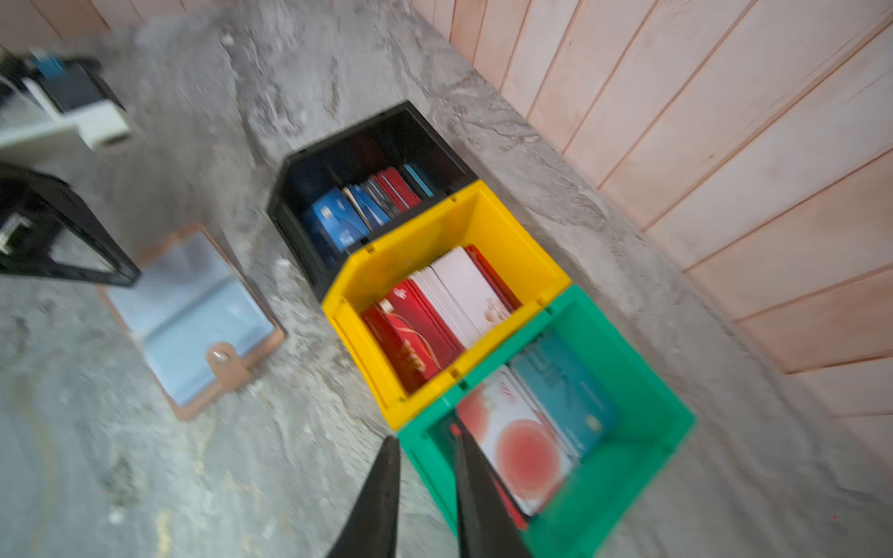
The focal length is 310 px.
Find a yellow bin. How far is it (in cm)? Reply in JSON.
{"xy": [469, 219], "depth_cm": 31.9}
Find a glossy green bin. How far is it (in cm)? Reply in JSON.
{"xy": [593, 498], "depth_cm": 21.1}
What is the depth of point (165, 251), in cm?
32.0
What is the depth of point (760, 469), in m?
0.280
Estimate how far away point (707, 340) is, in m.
0.326
